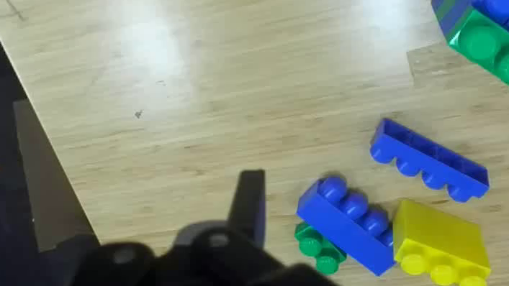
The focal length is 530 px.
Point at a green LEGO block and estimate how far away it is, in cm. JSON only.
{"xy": [314, 246], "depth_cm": 60.2}
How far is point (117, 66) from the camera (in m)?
0.579
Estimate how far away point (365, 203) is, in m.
0.590
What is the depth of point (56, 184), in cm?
118.6
